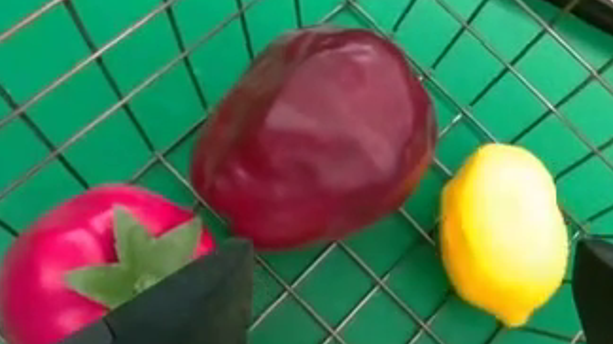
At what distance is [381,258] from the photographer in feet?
0.858

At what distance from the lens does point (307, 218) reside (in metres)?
0.204

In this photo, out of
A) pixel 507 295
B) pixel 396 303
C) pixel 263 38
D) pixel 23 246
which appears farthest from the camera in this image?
pixel 263 38

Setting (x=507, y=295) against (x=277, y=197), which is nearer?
(x=277, y=197)

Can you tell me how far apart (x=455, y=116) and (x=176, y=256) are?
0.499ft

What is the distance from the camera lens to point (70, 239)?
0.185m

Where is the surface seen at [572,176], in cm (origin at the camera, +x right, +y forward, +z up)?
(12.7, 28.2, -0.2)

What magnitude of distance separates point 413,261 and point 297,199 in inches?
3.28

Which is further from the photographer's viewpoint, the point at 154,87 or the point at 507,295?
the point at 154,87

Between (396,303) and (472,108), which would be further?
(472,108)

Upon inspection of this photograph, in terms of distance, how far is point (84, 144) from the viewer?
0.857ft

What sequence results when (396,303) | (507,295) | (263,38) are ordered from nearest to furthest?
(507,295) < (396,303) < (263,38)

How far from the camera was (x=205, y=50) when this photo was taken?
0.280 meters

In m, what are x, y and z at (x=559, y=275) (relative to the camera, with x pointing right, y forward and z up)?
(0.095, 0.222, -0.039)

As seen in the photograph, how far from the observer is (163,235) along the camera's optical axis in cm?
19.2

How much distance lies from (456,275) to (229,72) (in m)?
0.131

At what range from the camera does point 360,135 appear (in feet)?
0.647

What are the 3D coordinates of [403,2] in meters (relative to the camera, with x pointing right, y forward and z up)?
(0.048, 0.298, 0.083)

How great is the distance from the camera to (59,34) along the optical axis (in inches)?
10.77

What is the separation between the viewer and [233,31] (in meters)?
0.284

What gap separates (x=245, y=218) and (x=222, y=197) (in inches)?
0.40

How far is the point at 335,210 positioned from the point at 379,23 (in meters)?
0.126

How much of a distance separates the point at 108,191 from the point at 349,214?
0.076 m
